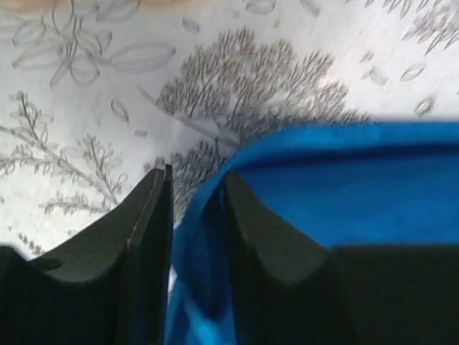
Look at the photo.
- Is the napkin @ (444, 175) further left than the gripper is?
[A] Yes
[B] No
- B
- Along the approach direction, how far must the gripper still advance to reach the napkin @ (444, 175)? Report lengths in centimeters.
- 1.2 centimeters
